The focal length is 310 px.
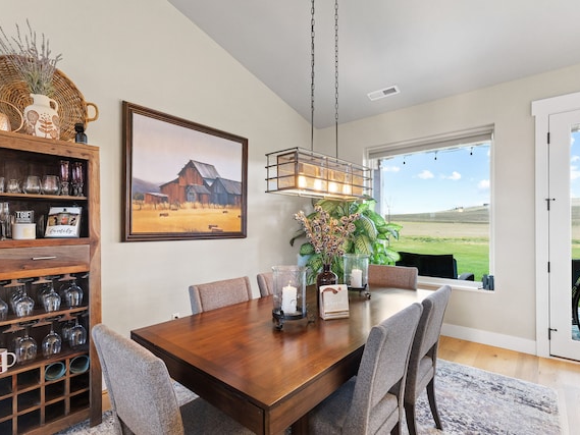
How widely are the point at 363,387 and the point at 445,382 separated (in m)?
1.81

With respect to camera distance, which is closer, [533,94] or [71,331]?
[71,331]

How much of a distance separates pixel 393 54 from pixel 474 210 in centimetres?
194

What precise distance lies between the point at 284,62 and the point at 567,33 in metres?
2.40

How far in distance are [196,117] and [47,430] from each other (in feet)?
8.45

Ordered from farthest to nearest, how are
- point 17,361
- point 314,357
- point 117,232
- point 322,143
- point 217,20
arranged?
1. point 322,143
2. point 217,20
3. point 117,232
4. point 17,361
5. point 314,357

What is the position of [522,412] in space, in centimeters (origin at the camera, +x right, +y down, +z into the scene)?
(159, 133, 217)

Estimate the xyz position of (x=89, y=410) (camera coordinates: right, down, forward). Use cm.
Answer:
(-129, 124, 196)

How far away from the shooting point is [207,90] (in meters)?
3.07

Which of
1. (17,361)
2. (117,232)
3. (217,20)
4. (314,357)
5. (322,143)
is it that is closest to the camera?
(314,357)

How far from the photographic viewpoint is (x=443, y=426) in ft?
6.60

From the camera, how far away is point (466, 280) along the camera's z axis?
11.9ft

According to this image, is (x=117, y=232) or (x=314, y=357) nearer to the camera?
(x=314, y=357)

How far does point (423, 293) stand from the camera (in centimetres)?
242

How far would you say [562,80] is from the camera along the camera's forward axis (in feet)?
9.59

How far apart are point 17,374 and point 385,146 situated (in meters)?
4.04

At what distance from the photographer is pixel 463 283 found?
3.62 meters

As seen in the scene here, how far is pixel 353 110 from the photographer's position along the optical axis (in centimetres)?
396

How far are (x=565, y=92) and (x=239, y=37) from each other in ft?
10.1

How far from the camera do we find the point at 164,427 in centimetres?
96

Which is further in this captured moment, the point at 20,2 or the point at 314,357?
the point at 20,2

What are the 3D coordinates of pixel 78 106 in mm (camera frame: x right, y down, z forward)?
(-1459, -768, 2099)

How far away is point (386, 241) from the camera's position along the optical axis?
416 cm
